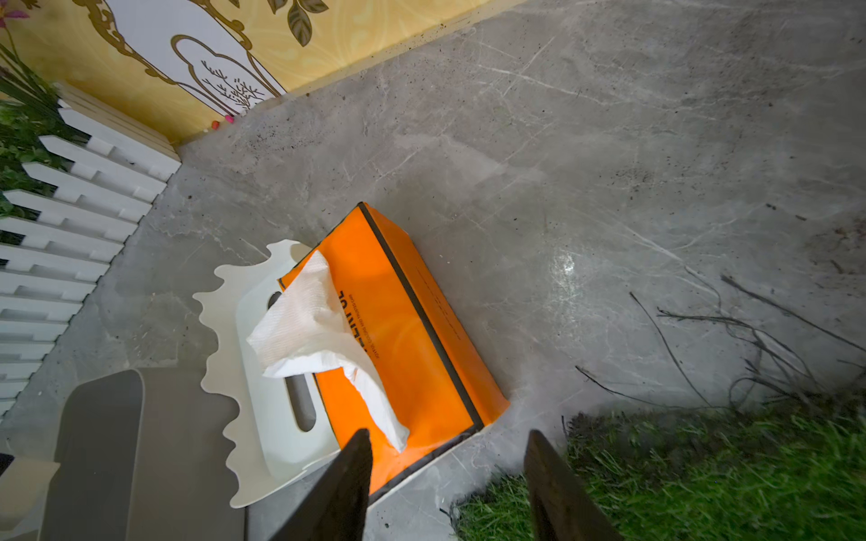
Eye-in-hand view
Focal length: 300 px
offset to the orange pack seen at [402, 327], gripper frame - left: 2.5 centimetres / down: 2.3 centimetres / forward: 8.7 centimetres
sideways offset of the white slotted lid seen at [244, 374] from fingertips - left: 21.4 centimetres
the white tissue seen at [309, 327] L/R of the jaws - left
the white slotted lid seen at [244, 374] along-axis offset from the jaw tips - 18.0 centimetres
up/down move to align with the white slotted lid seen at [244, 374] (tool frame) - down: 14.9 centimetres
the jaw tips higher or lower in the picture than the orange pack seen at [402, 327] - lower
